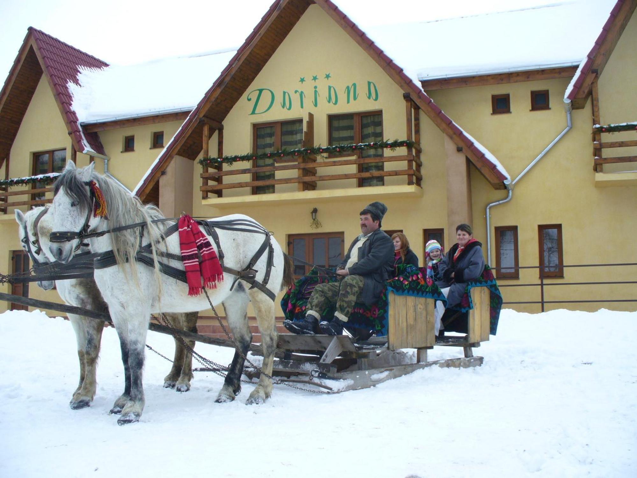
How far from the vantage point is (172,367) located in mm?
6914

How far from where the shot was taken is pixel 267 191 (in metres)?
15.7

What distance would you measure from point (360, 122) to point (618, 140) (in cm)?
577

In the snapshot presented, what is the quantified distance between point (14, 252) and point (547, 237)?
15581 millimetres

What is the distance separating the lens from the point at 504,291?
13570mm

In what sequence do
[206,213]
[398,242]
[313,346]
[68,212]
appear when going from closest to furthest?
[68,212] < [313,346] < [398,242] < [206,213]

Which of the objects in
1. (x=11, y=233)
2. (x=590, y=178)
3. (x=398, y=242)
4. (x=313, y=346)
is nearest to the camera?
(x=313, y=346)

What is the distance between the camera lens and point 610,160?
40.8 feet

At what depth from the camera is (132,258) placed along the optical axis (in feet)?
16.5

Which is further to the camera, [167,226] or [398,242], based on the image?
[398,242]

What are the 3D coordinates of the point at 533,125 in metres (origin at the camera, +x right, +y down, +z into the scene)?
(4.86, -2.58, 13.67)

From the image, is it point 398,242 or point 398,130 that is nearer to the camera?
point 398,242

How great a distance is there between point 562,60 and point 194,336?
11.0 m

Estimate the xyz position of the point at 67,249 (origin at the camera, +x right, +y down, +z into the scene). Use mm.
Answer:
(-2028, 81, 4863)

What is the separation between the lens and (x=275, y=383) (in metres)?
6.59

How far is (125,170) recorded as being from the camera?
17500mm

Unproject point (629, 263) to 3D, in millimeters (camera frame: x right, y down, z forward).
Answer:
(6151, 488, 11914)

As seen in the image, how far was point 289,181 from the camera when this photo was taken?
14172 mm

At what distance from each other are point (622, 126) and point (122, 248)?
35.7 ft

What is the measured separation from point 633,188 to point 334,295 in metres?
9.11

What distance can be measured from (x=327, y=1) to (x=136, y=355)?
11508 mm

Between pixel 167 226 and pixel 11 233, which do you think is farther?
pixel 11 233

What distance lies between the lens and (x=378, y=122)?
575 inches
